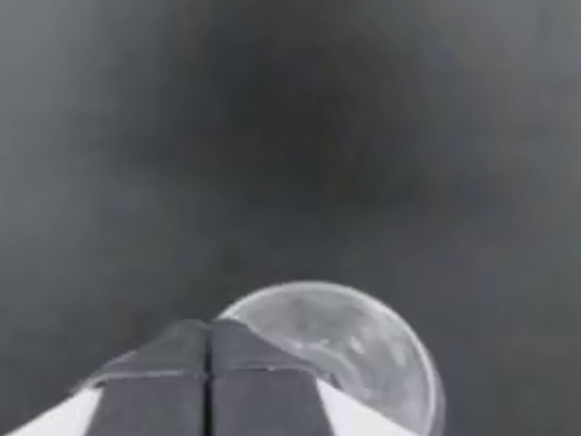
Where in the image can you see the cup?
[369, 348]

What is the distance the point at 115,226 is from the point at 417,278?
0.065m

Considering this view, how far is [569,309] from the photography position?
0.936ft

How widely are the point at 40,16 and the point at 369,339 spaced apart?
0.383 feet

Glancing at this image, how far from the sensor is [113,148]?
307 millimetres

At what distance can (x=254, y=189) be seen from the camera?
301 mm

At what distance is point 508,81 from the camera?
12.47 inches

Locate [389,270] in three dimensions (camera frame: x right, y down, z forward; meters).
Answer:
(0.021, 0.011, 0.290)

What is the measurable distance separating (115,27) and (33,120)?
32mm

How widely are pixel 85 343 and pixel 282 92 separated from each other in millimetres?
76

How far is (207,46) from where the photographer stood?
322mm

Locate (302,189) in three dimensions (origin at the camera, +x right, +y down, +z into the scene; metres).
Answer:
(0.003, -0.006, 0.301)

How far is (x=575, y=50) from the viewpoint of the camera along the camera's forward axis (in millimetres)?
321

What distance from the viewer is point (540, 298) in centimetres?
28.7

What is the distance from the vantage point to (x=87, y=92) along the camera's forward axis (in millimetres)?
315
